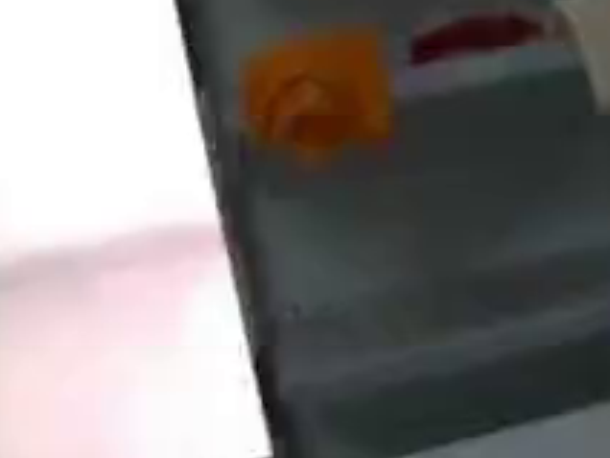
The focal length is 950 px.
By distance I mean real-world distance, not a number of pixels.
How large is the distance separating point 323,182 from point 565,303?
0.472 metres

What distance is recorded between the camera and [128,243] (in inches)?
70.81

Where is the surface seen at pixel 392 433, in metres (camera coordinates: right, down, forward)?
(0.151, 0.344, 1.590)

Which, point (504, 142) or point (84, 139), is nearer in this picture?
point (504, 142)

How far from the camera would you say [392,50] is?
1.501 metres

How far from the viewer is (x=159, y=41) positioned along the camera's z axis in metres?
1.763

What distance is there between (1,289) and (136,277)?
0.241 m

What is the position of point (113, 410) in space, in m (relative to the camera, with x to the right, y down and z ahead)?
(-0.350, 0.339, 1.826)

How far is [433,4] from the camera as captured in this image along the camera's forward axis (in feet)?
5.288

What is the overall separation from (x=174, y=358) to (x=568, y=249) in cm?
75.7

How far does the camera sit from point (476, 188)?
5.267ft

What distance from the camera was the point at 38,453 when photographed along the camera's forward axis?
183.0cm

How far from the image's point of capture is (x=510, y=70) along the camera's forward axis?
1.242 meters

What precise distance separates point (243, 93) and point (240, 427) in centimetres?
81.2

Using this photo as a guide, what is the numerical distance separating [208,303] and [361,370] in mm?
636

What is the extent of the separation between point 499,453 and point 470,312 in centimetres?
70.7

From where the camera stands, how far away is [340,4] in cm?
160.2

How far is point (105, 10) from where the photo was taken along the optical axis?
176.1 centimetres

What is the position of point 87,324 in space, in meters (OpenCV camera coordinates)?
(-0.393, 0.175, 1.811)
